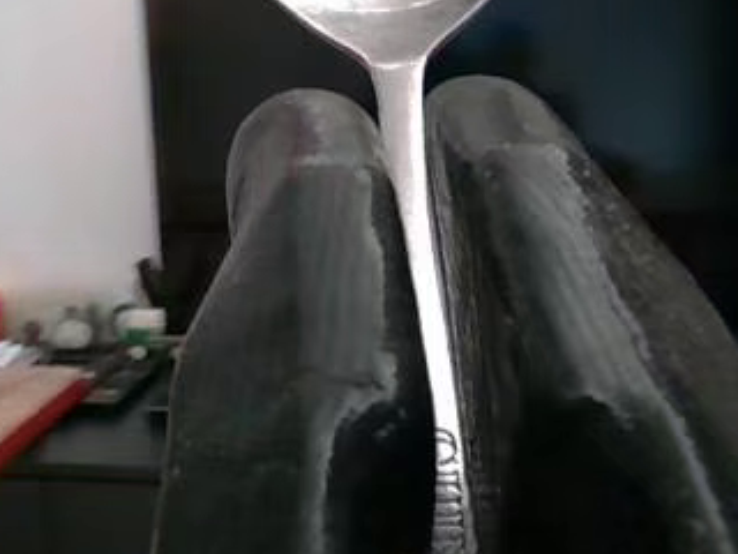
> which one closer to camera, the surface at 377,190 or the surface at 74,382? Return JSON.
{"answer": "surface at 377,190"}
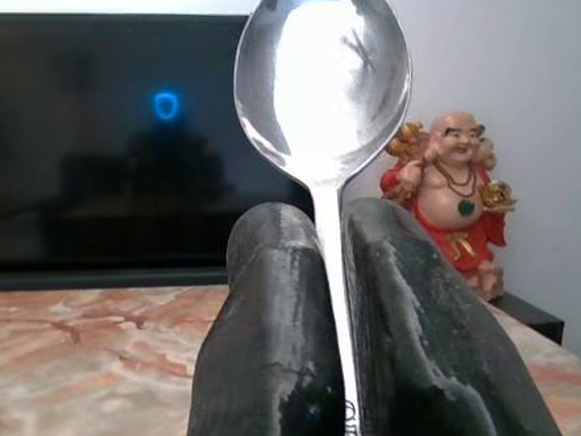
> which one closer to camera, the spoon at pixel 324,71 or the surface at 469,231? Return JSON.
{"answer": "spoon at pixel 324,71"}
